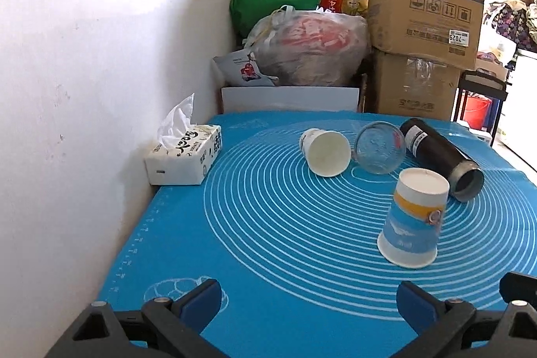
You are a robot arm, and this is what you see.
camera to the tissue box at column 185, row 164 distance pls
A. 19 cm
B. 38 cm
B.
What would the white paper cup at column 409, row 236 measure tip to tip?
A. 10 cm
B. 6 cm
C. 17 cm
A.
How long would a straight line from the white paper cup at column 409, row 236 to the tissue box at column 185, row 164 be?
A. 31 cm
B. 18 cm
A.
